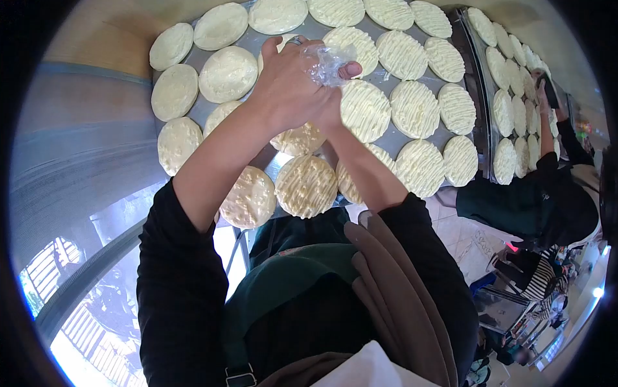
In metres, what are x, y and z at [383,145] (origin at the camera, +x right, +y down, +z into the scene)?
(0.180, -0.117, 0.445)

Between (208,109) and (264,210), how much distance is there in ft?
0.91

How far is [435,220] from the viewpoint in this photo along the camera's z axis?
1259 mm

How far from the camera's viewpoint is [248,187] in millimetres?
443

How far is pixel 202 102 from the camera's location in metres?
0.39

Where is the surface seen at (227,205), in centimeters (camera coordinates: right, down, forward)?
(-19.5, 2.9, 44.5)

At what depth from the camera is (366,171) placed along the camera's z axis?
1.075 ft

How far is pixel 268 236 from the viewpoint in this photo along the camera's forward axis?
0.60 meters

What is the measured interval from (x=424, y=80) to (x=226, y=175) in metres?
0.52

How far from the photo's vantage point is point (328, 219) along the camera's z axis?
0.62 meters

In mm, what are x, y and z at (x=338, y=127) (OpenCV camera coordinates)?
(50, -112, 323)

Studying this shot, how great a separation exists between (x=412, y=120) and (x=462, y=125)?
0.18 m

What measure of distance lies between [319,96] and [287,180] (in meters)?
0.28

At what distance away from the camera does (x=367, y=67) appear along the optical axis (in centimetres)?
38.5

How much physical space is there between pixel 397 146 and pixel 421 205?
0.650 ft

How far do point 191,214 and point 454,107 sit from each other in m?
0.62

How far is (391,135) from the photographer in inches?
17.50

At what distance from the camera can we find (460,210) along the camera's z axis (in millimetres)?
814
